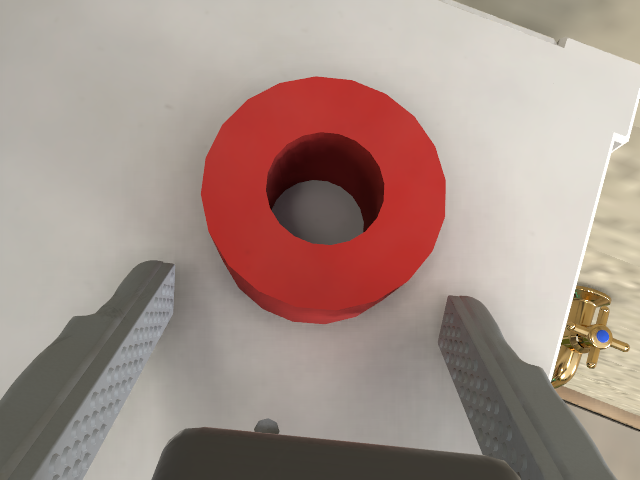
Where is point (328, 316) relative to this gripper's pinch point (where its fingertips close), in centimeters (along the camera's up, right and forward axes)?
(-0.2, 0.5, -1.2)

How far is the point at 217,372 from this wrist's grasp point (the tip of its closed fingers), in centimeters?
3.6

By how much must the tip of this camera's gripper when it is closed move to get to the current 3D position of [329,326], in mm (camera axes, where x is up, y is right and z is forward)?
(-8, 6, 10)

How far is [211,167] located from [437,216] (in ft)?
0.203

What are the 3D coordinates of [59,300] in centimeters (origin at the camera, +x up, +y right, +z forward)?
(-1.9, -8.1, 17.3)

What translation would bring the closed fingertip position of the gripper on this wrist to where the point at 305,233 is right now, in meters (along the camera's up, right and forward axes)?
(0.021, -0.002, 0.017)

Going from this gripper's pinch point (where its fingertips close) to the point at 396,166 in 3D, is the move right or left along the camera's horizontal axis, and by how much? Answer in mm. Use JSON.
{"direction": "right", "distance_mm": 24}

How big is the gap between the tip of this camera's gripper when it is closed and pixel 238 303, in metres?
0.025

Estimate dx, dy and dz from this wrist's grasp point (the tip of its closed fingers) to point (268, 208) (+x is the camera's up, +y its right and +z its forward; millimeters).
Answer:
(28, -10, -22)

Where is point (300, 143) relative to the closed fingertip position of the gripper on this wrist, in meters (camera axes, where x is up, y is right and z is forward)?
(0.046, -0.002, -0.012)

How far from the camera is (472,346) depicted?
139mm

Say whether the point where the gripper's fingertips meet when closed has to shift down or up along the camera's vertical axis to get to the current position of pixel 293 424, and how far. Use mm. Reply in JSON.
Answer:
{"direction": "down", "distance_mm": 37}

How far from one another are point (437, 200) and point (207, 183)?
6.2cm

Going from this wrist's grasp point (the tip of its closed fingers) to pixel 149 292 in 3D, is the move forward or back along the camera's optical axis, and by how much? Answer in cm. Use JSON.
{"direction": "back", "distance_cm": 2.5}

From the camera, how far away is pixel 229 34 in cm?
20.0

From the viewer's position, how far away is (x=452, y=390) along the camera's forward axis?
0.175 meters

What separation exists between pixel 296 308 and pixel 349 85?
64 mm

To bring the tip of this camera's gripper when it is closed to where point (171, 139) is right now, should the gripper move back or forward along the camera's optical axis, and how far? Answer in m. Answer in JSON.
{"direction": "forward", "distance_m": 0.021}

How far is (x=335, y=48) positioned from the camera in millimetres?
202

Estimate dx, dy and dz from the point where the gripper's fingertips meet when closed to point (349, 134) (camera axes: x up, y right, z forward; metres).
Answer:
(0.048, 0.011, -0.015)
